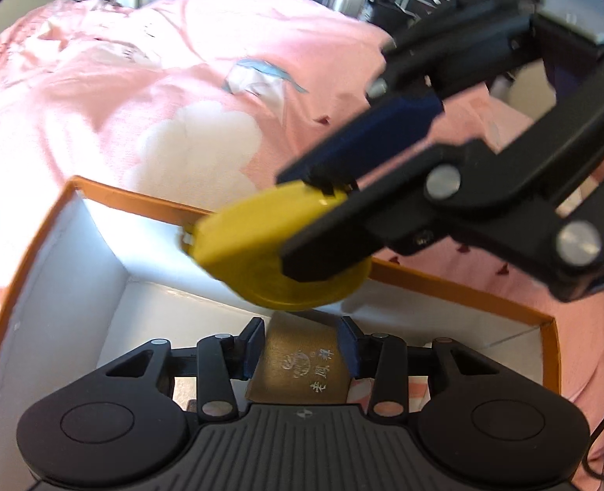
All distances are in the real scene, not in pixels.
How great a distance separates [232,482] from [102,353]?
0.21 m

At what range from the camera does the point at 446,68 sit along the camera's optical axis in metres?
0.09

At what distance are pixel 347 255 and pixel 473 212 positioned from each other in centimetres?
4.8

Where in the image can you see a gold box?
(302, 366)

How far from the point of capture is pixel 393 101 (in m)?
0.10

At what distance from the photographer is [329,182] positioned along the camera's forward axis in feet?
0.37

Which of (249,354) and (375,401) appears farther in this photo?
(249,354)

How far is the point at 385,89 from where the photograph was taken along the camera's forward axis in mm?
100

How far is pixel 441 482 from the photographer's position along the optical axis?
3.4 centimetres

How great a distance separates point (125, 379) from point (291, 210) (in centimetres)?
8.4

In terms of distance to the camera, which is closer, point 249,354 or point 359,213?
point 359,213

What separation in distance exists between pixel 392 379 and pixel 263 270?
0.239ft

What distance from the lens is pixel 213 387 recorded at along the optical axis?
2.74 inches

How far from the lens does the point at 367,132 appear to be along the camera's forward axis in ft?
0.35

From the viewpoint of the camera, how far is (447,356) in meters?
0.08

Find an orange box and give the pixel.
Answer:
(154, 202)

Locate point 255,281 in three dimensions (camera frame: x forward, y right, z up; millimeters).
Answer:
(132, -21, -16)

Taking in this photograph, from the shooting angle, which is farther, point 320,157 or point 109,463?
point 320,157

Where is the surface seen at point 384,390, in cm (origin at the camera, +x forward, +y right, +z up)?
(6.8, 2.1, -3.8)
